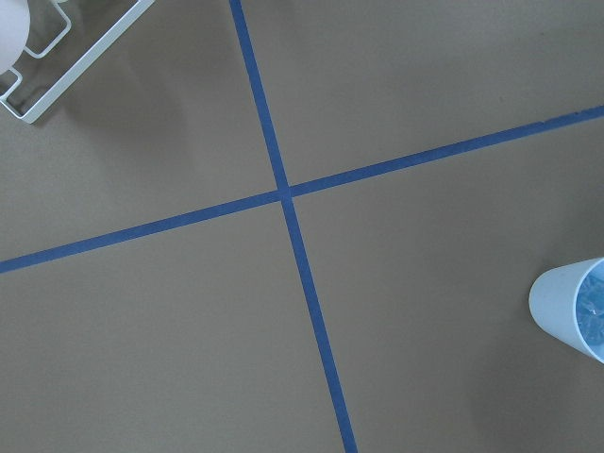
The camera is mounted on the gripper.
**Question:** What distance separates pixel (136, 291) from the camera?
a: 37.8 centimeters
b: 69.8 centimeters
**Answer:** a

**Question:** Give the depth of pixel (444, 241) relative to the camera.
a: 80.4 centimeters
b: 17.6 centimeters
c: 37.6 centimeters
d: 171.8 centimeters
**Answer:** c

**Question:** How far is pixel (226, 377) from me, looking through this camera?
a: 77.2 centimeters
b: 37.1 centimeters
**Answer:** b

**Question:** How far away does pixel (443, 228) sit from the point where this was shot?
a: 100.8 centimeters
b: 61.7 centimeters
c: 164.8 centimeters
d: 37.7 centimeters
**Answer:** d

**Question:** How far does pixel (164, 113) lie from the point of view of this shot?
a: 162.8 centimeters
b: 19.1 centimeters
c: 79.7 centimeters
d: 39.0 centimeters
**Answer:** d

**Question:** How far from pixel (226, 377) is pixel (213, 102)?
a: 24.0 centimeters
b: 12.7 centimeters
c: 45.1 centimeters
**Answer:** a

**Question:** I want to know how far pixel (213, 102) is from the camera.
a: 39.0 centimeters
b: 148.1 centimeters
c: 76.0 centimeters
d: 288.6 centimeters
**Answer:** a

